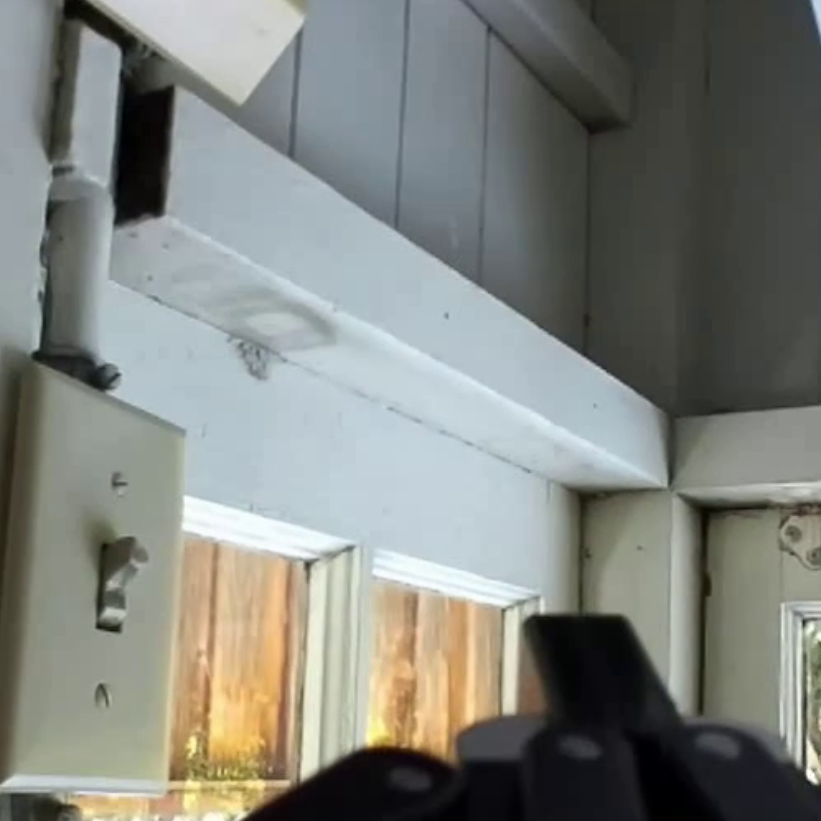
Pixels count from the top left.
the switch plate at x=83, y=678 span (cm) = 11.1
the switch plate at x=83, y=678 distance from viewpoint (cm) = 32.7
